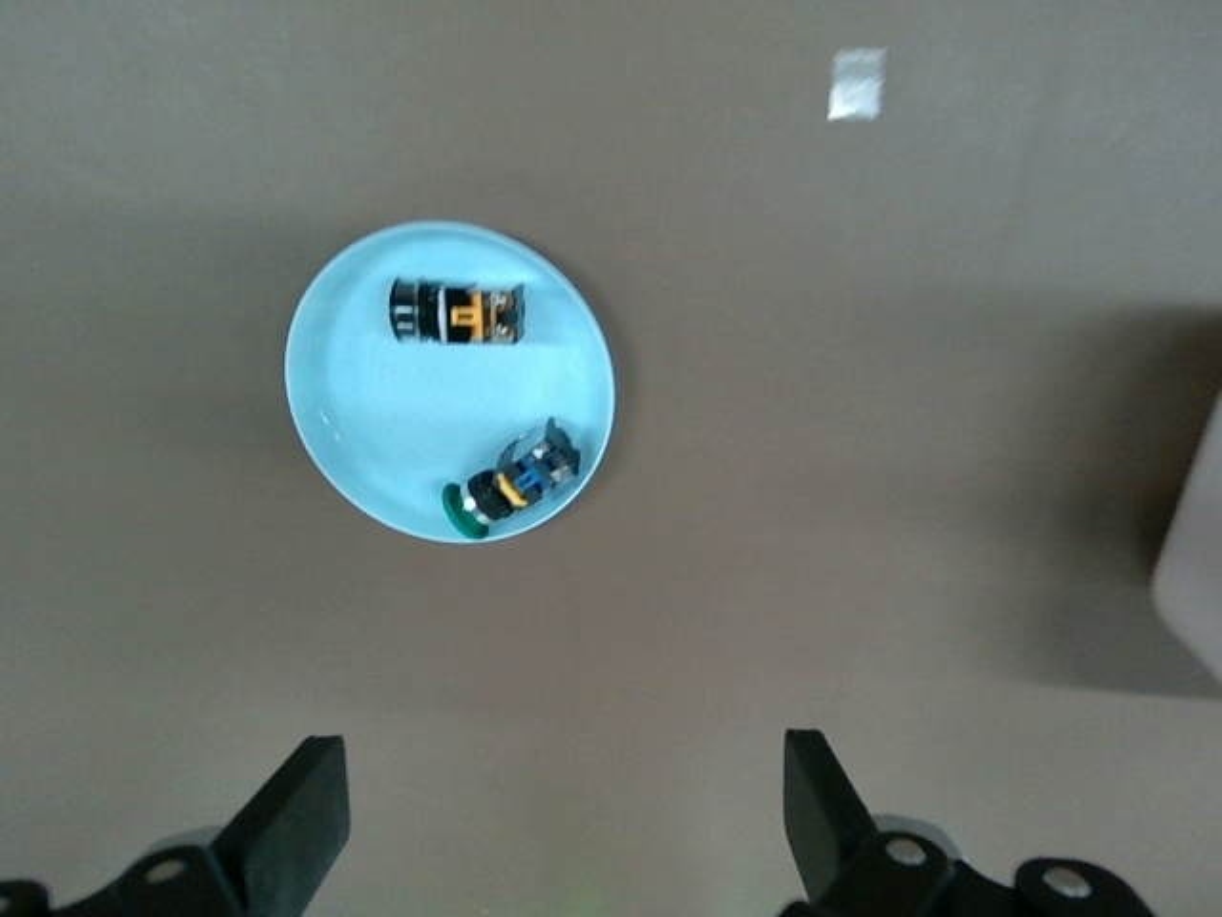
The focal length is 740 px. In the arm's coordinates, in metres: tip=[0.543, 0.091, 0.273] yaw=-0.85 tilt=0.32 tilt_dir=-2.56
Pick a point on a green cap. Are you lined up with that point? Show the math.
Green cap: pixel (463, 512)
Going straight down, the gripper lands at: (616, 390)
Offset right in the image: about -0.091 m
Offset up in the image: about -0.068 m
Image right, in the arm's axes = (cos(yaw), sin(yaw)) = (cos(-0.85), sin(-0.85)) = (0.660, -0.751)
Image up, in the arm's axes = (-sin(yaw), cos(yaw)) = (0.751, 0.660)
Move = offset right * image right + offset up * image up = -0.091 * (0.660, -0.751) + (-0.068) * (0.751, 0.660) = (-0.111, 0.023) m
Target = tip + move = (0.543, 0.091) + (-0.111, 0.023) = (0.432, 0.114) m
Distance to move = sqrt((-0.111)^2 + 0.023^2) = 0.113 m
Lined up (within 0.02 m)? 0.113 >= 0.02, so no
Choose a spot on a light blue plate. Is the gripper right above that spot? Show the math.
Light blue plate: pixel (373, 409)
Going straight down, the gripper lands at: (616, 390)
Offset right in the image: about -0.145 m
Offset up in the image: about -0.014 m
Image right, in the arm's axes = (cos(yaw), sin(yaw)) = (cos(-0.85), sin(-0.85)) = (0.660, -0.751)
Image up, in the arm's axes = (-sin(yaw), cos(yaw)) = (0.751, 0.660)
Move = offset right * image right + offset up * image up = -0.145 * (0.660, -0.751) + (-0.014) * (0.751, 0.660) = (-0.106, 0.100) m
Target = tip + move = (0.543, 0.091) + (-0.106, 0.100) = (0.437, 0.191) m
Distance to move = sqrt((-0.106)^2 + 0.100^2) = 0.146 m
Lined up (within 0.02 m)? 0.146 >= 0.02, so no
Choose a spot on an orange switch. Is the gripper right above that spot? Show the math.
Orange switch: pixel (457, 312)
Going straight down, the gripper lands at: (616, 390)
Offset right in the image: about -0.080 m
Offset up in the image: about 0.048 m
Image right, in the arm's axes = (cos(yaw), sin(yaw)) = (cos(-0.85), sin(-0.85)) = (0.660, -0.751)
Image up, in the arm's axes = (-sin(yaw), cos(yaw)) = (0.751, 0.660)
Move = offset right * image right + offset up * image up = -0.080 * (0.660, -0.751) + 0.048 * (0.751, 0.660) = (-0.017, 0.092) m
Target = tip + move = (0.543, 0.091) + (-0.017, 0.092) = (0.526, 0.183) m
Distance to move = sqrt((-0.017)^2 + 0.092^2) = 0.094 m
Lined up (within 0.02 m)? 0.094 >= 0.02, so no
